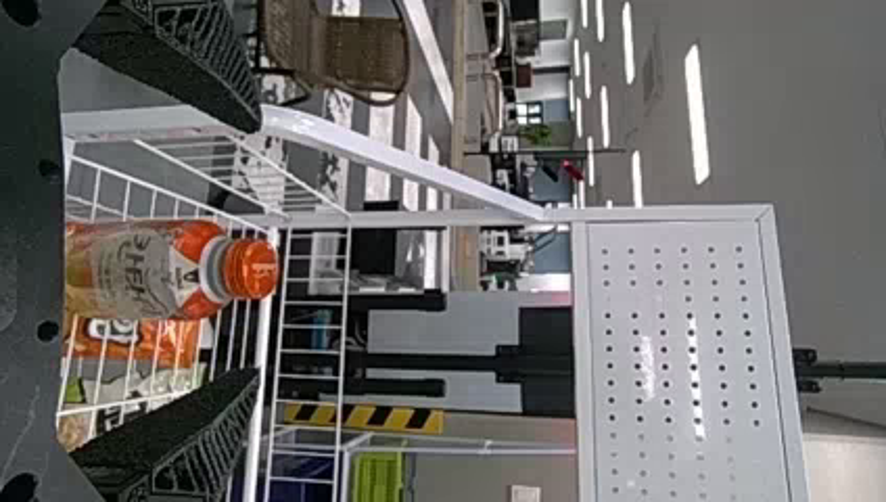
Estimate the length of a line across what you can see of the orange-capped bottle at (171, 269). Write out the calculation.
Actual size ≈ 6.3 cm
Edge pixels: (171, 220), (171, 318)
Size in pixels = 318 − 220 = 98 px
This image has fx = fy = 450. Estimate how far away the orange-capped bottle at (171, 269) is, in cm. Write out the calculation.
Depth = focal length × actual size / size in pixels = 450 × 6.3 / 98 = 28.9 cm
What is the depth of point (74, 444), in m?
0.45
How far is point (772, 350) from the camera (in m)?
0.41
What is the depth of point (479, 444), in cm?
199.1
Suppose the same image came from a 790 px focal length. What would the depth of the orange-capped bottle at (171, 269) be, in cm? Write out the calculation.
Depth = focal length × actual size / size in pixels = 790 × 6.3 / 98 = 50.8 cm
